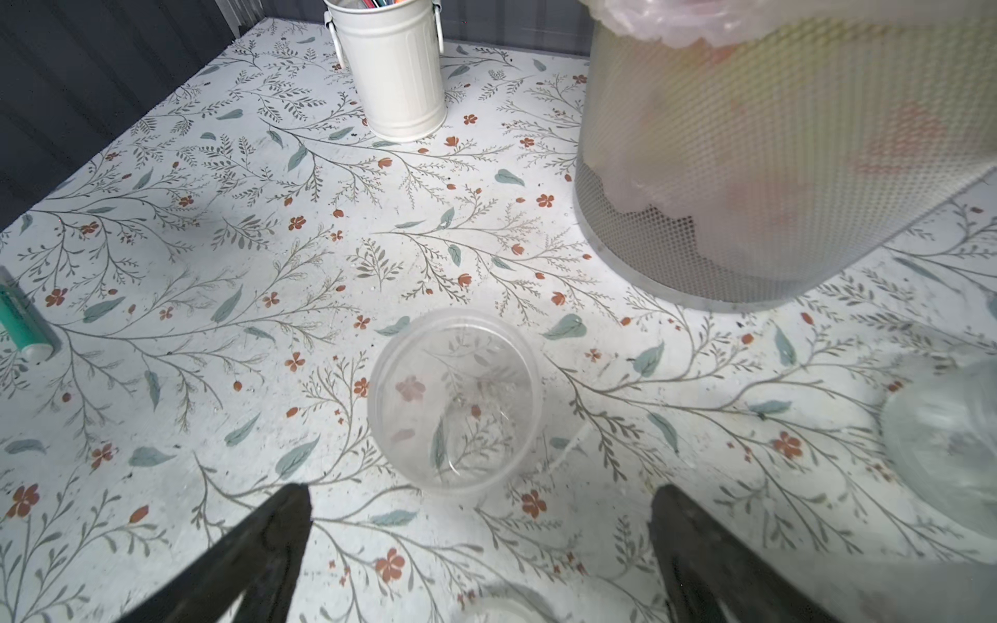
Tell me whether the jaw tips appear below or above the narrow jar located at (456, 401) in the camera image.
In the camera image, the jaw tips are below the narrow jar located at (456, 401).
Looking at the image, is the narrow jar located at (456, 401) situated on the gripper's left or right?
Going by the photo, left.
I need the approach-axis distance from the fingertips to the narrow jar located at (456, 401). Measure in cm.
That'd be 12.7 centimetres.
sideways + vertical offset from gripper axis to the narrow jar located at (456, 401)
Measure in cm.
Shift 2.0 centimetres left and 7.6 centimetres down.
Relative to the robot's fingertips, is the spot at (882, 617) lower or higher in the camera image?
In the camera image, the spot at (882, 617) appears lower than the robot's fingertips.
